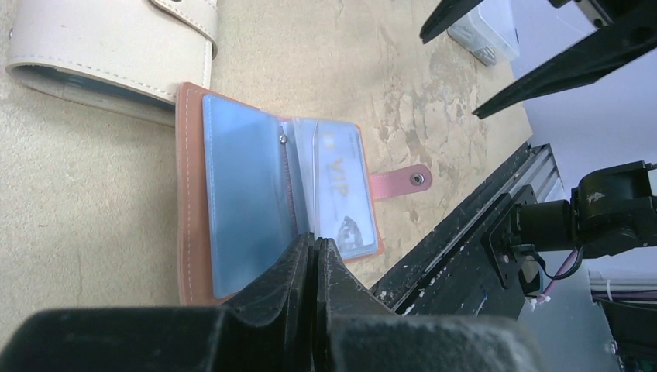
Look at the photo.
The distance between the lens and the spot at (255, 312) is 6.9 cm.
The spot at (348, 171) lies at a distance from the spot at (135, 129) of about 13.2 cm.
The distance between the lens and the spot at (348, 171) is 23.8 cm.
In this photo, of the spot at (8, 162) and the spot at (135, 129), the one closer to the camera is the spot at (8, 162).
